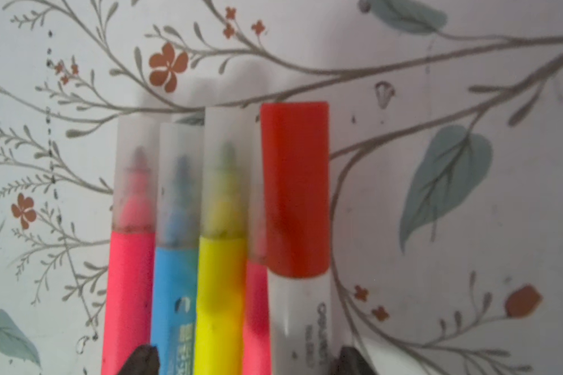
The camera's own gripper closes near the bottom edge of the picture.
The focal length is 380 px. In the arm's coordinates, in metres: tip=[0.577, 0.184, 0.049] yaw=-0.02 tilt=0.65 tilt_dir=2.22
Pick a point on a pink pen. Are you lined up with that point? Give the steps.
Pink pen: at (127, 292)
Going straight down, the gripper lands at: (253, 355)
Gap right in the picture ≈ -0.046 m
Gap up in the picture ≈ 0.008 m
Picture right, in the arm's axes = (cos(yaw), sin(yaw)) = (cos(-0.02), sin(-0.02)) = (1.000, -0.020)
Picture up, in the arm's axes = (-sin(yaw), cos(yaw)) = (0.020, 1.000)
Move = gap right · picture right + gap up · picture up = -0.046 · (1.000, -0.020) + 0.008 · (0.020, 1.000) = (-0.046, 0.009) m
Target = tip + move = (0.577, 0.184) + (-0.046, 0.009) = (0.531, 0.193) m
Distance to move = √((-0.046)² + 0.009²) = 0.047 m
Lined up (within 0.02 m)? 0.047 ≥ 0.02, so no
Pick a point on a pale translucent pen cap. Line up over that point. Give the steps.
Pale translucent pen cap: at (136, 174)
Going straight down, the gripper lands at: (253, 355)
Gap right in the picture ≈ -0.046 m
Gap up in the picture ≈ 0.044 m
Picture right, in the arm's axes = (cos(yaw), sin(yaw)) = (cos(-0.02), sin(-0.02)) = (1.000, -0.020)
Picture up, in the arm's axes = (-sin(yaw), cos(yaw)) = (0.020, 1.000)
Move = gap right · picture right + gap up · picture up = -0.046 · (1.000, -0.020) + 0.044 · (0.020, 1.000) = (-0.045, 0.045) m
Target = tip + move = (0.577, 0.184) + (-0.045, 0.045) = (0.532, 0.229) m
Distance to move = √((-0.045)² + 0.045²) = 0.064 m
Lined up to begin with (within 0.02 m)? 0.064 ≥ 0.02, so no
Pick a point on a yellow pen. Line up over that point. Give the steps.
Yellow pen: at (218, 321)
Going straight down, the gripper lands at: (253, 355)
Gap right in the picture ≈ -0.011 m
Gap up in the picture ≈ 0.006 m
Picture right, in the arm's axes = (cos(yaw), sin(yaw)) = (cos(-0.02), sin(-0.02)) = (1.000, -0.020)
Picture up, in the arm's axes = (-sin(yaw), cos(yaw)) = (0.020, 1.000)
Move = gap right · picture right + gap up · picture up = -0.011 · (1.000, -0.020) + 0.006 · (0.020, 1.000) = (-0.011, 0.006) m
Target = tip + move = (0.577, 0.184) + (-0.011, 0.006) = (0.566, 0.190) m
Distance to move = √((-0.011)² + 0.006²) = 0.013 m
Lined up to begin with (within 0.02 m)? 0.013 < 0.02, so yes
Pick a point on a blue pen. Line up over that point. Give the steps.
Blue pen: at (174, 310)
Going straight down, the gripper lands at: (253, 355)
Gap right in the picture ≈ -0.026 m
Gap up in the picture ≈ 0.006 m
Picture right, in the arm's axes = (cos(yaw), sin(yaw)) = (cos(-0.02), sin(-0.02)) = (1.000, -0.020)
Picture up, in the arm's axes = (-sin(yaw), cos(yaw)) = (0.020, 1.000)
Move = gap right · picture right + gap up · picture up = -0.026 · (1.000, -0.020) + 0.006 · (0.020, 1.000) = (-0.026, 0.007) m
Target = tip + move = (0.577, 0.184) + (-0.026, 0.007) = (0.551, 0.191) m
Distance to move = √((-0.026)² + 0.007²) = 0.027 m
Lined up to begin with (within 0.02 m)? 0.027 ≥ 0.02, so no
